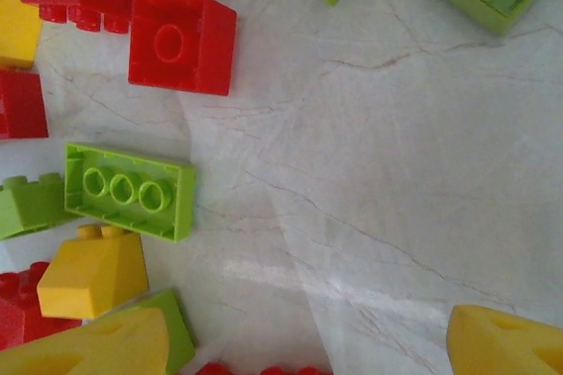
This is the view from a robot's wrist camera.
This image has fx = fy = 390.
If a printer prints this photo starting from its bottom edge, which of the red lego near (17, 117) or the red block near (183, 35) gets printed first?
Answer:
the red lego
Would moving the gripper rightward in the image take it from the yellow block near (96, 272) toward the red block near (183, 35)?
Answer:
yes
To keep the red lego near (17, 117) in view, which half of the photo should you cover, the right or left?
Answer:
right
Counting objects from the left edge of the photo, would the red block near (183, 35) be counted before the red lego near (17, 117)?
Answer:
no
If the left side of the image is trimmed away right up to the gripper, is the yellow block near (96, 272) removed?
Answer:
yes
